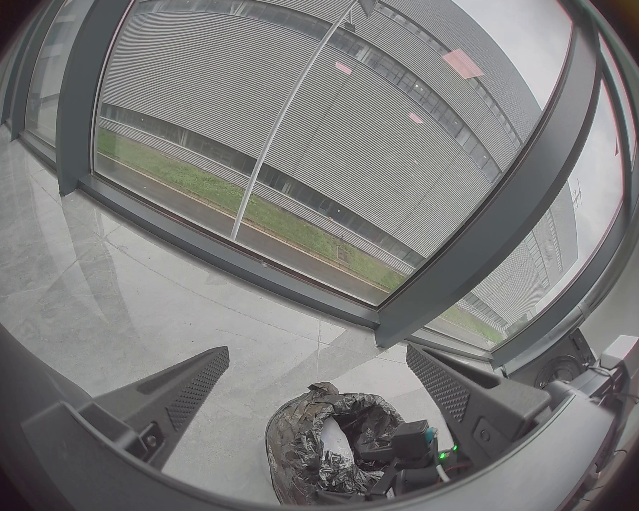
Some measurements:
Query: How much distance lies between the point at 318,327 and the point at 367,318, point to point? In cm, please. Return JSON.
Result: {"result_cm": 20.7}
Query: Is the point at 372,89 or is the point at 227,222 the farther one from the camera? Return JSON.
Result: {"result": "point at 227,222"}
Query: Looking at this photo, is the point at 367,318 or the point at 318,327 farther from where the picture was taken? Return JSON.
Result: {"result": "point at 367,318"}
